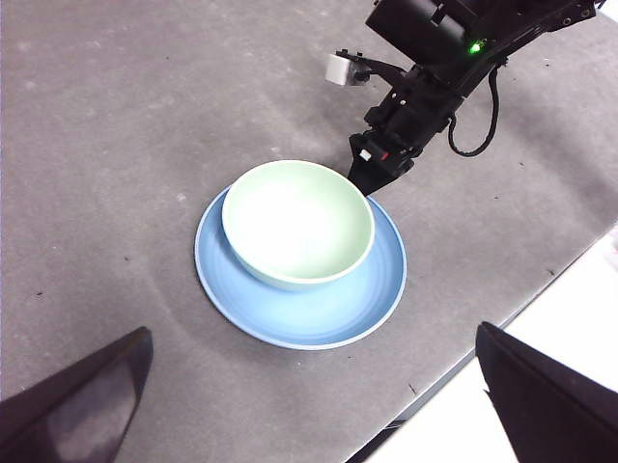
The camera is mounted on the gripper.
How far into the scene is the spot at column 134, row 90, counting from the camera?
A: 51.7 cm
B: 80.7 cm
A

The spot at column 429, row 246 or the spot at column 241, row 412, farther from camera?
A: the spot at column 241, row 412
B: the spot at column 429, row 246
B

Give me the depth of the spot at column 572, row 274.
A: 48.5 cm
B: 8.7 cm
C: 27.4 cm
D: 15.4 cm
A

How far do you reckon the spot at column 468, row 83 is from the spot at column 429, row 246?
A: 8.0 cm
B: 17.6 cm
C: 3.7 cm
D: 1.7 cm
B

how far away is the spot at column 468, row 83 from the camera in this shot
A: 77.1 cm
B: 36.1 cm
C: 16.9 cm
D: 164.5 cm
B

Need depth of the spot at column 439, row 421 from the camera.
A: 37.3 cm
B: 8.6 cm
C: 17.9 cm
D: 77.7 cm
A

Where along the depth axis is the spot at column 529, row 370, counting from the camera?
A: 9.4 cm
B: 36.2 cm
C: 18.4 cm
D: 71.2 cm
A

